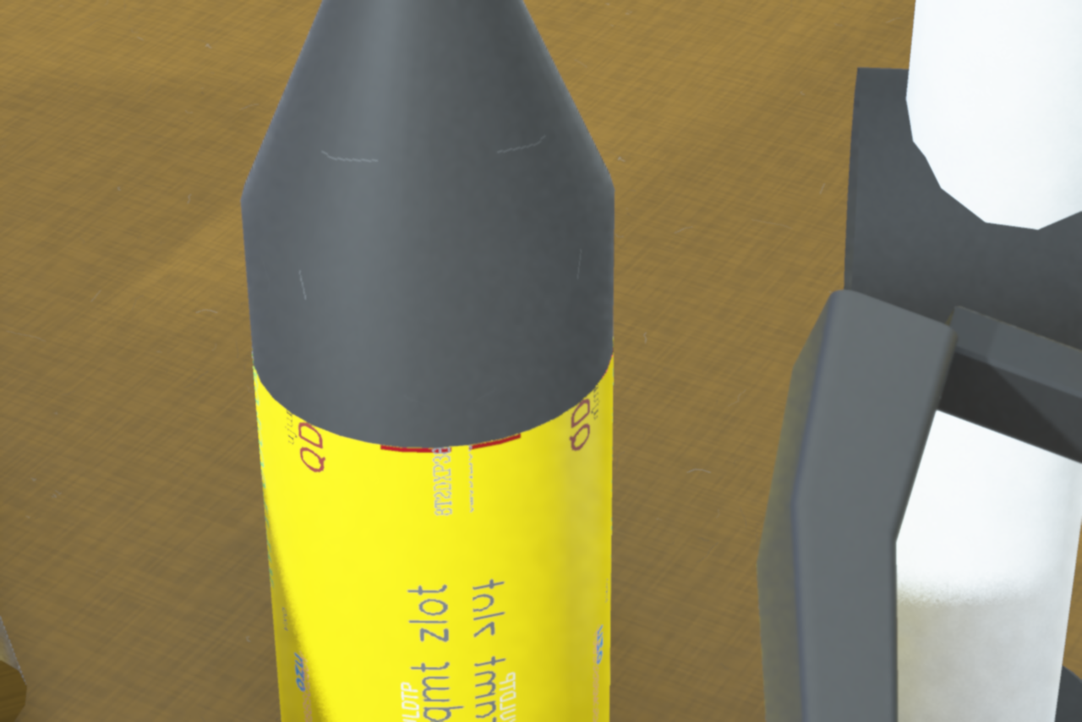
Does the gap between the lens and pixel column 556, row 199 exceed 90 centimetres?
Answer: no
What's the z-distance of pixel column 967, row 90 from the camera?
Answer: 51.1 centimetres
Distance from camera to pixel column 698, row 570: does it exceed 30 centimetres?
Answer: yes
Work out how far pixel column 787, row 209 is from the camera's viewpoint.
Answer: 90.4 centimetres
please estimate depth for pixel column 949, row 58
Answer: 51.0 centimetres
